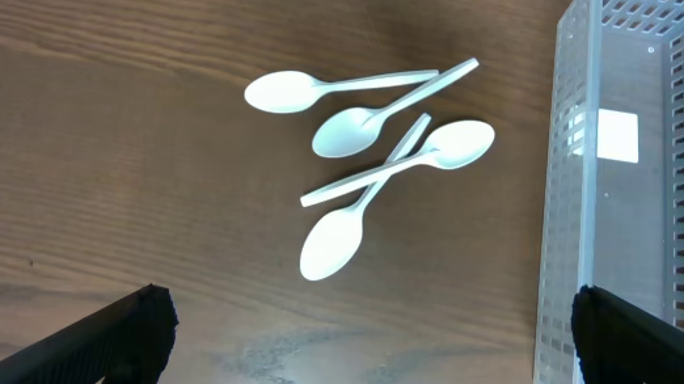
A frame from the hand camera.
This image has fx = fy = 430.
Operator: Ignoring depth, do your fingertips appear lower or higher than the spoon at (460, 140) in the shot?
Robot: lower
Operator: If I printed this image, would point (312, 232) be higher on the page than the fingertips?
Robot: yes
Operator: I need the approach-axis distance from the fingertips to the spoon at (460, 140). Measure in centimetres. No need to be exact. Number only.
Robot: 26
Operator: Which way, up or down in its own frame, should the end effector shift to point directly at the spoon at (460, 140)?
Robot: down
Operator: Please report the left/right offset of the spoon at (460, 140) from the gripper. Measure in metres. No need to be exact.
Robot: right 0.08
